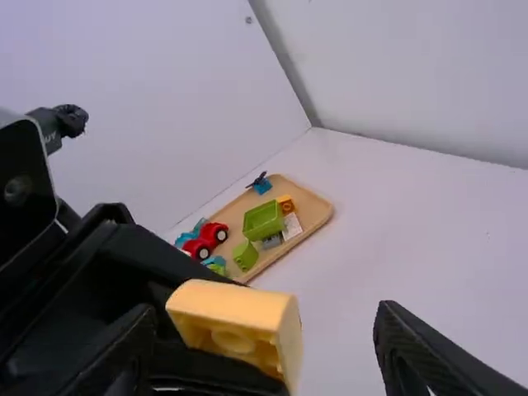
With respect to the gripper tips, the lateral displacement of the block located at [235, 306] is 8 millimetres to the left.
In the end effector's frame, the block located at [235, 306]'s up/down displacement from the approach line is 10 millimetres up.
